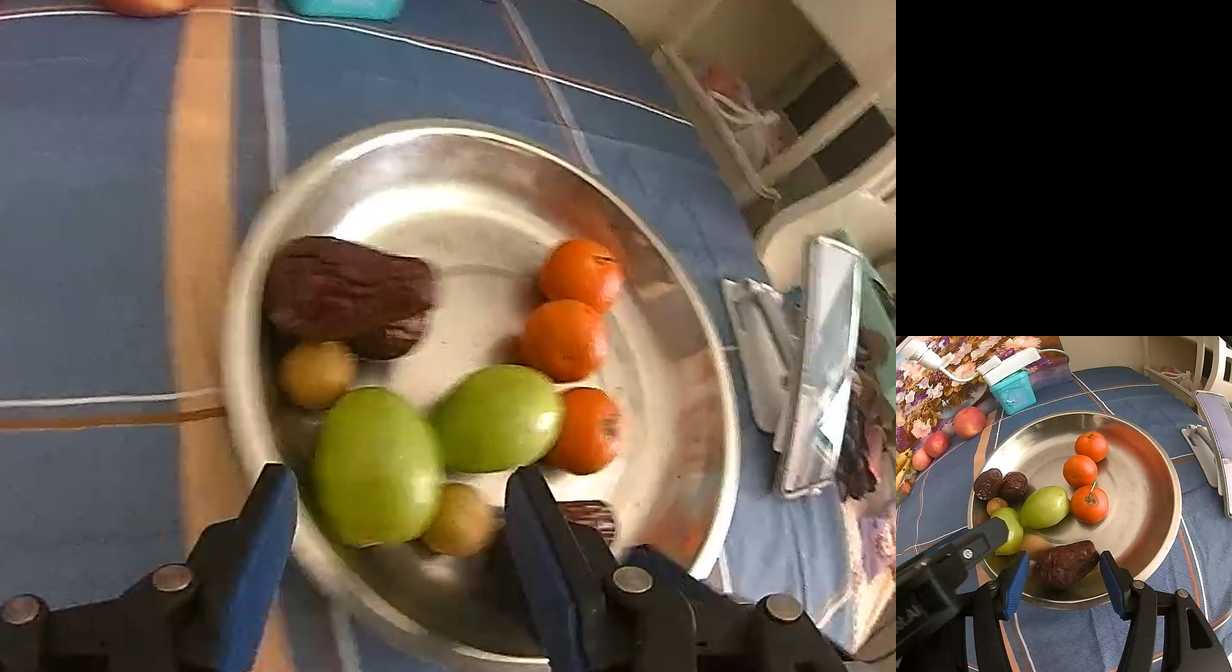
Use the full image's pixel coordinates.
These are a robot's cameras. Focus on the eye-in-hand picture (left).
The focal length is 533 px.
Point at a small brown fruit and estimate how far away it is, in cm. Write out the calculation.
Location: (459, 520)
Endpoints: (448, 555), (477, 491)
Apparent span = √((477 - 448)² + (555 - 491)²) = 70 px
Physical span ≈ 2.3 cm
Distance from the camera = focal length × physical span / apparent span = 533 × 2.3 / 70 = 17.5 cm
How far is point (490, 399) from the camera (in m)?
0.173
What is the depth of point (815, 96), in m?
0.534
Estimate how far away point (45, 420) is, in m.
0.146
